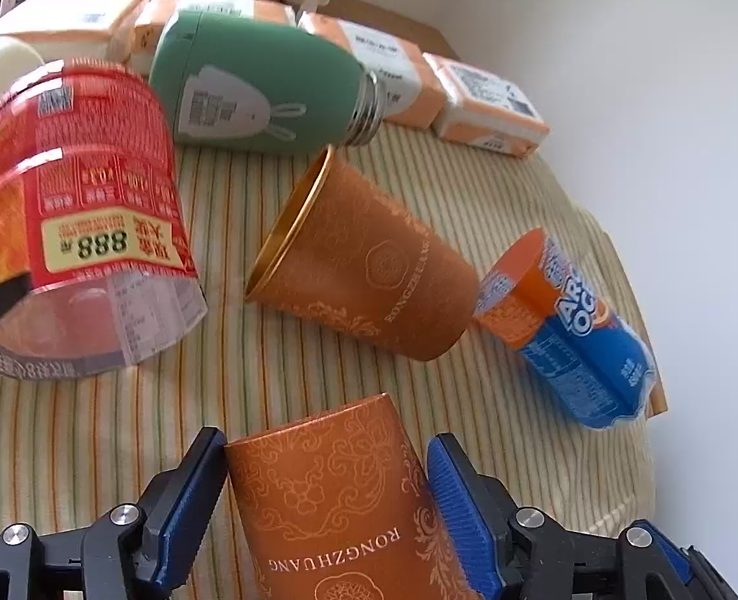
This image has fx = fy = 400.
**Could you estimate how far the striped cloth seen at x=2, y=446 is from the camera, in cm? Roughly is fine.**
10 centimeters

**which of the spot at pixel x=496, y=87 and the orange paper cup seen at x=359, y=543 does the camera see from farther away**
the spot at pixel x=496, y=87

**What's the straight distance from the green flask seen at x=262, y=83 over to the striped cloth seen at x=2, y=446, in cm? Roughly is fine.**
20 centimeters

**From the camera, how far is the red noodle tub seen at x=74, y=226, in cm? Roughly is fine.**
8 centimeters

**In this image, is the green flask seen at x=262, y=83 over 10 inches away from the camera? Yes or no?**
no

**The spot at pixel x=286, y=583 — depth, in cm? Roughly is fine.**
8 centimeters

